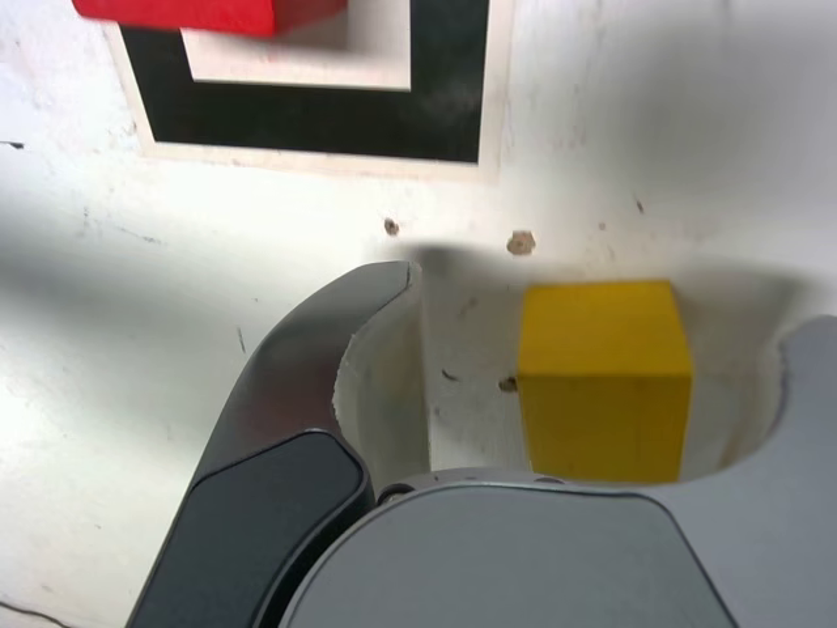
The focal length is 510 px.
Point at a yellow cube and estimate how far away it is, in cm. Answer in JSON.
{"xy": [603, 360], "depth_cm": 12.3}
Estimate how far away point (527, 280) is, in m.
0.154
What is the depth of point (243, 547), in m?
0.061
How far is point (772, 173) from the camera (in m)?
0.122
